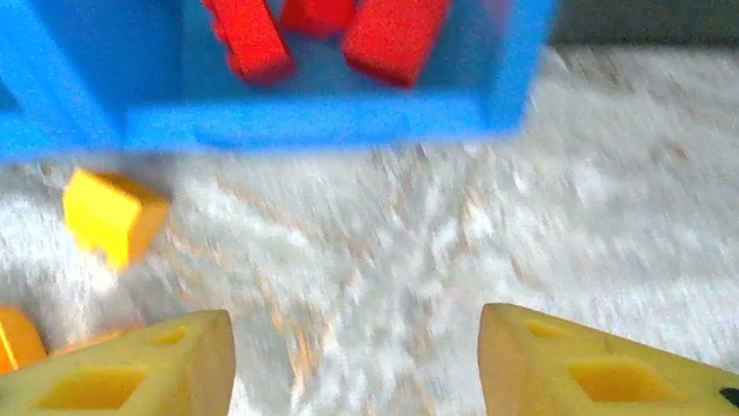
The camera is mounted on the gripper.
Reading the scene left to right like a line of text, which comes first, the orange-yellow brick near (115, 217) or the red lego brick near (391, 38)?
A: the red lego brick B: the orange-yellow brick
B
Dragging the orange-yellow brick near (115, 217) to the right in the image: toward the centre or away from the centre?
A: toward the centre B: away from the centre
A
